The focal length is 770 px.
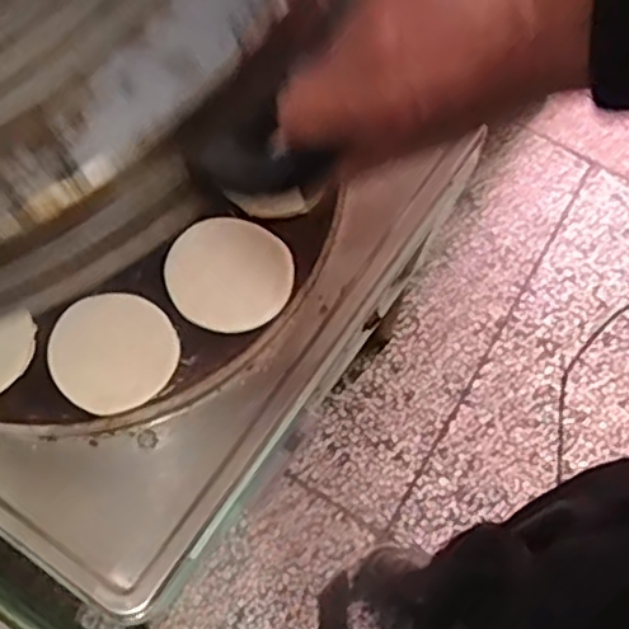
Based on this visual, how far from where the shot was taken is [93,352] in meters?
0.70

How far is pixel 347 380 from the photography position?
4.799 ft

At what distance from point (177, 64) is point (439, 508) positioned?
3.725ft

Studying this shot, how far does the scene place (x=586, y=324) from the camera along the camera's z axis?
1.55 meters

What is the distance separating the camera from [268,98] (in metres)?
0.40

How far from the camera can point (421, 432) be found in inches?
57.18

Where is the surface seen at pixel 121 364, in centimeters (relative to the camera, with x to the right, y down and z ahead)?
(-18.0, 4.7, 69.7)

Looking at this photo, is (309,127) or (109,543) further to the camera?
(109,543)

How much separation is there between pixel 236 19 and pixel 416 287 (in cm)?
112.2

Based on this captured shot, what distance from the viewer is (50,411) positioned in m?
0.67

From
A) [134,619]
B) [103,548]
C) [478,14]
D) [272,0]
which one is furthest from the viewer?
[103,548]

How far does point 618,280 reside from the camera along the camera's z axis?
159.3cm

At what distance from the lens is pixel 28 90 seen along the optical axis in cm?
44.5

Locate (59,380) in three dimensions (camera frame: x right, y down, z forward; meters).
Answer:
(-0.235, 0.062, 0.684)

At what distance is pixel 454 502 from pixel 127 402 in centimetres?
88.6

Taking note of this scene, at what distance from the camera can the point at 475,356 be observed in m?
1.51

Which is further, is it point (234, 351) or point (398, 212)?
point (398, 212)

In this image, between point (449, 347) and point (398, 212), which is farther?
point (449, 347)

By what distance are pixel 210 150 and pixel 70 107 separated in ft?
0.28

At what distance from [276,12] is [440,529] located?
3.693 feet

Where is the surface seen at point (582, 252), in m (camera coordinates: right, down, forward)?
(0.524, -0.116, 1.609)

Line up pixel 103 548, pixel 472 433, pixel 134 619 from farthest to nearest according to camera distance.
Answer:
pixel 472 433 → pixel 103 548 → pixel 134 619

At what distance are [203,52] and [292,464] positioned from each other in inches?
40.82
